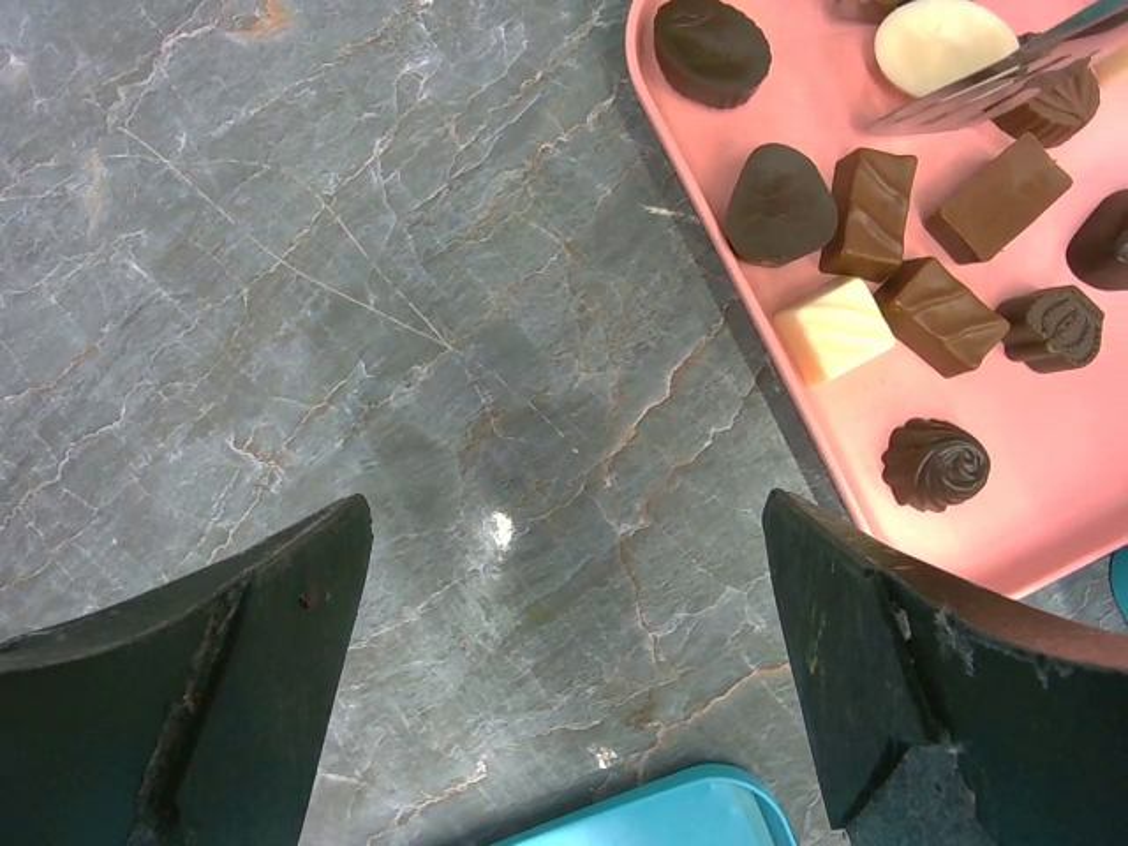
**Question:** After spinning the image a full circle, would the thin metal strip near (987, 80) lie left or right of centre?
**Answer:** right

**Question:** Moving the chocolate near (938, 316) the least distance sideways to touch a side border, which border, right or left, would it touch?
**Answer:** right

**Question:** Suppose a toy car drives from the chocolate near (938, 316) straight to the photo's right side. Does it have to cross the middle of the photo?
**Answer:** no

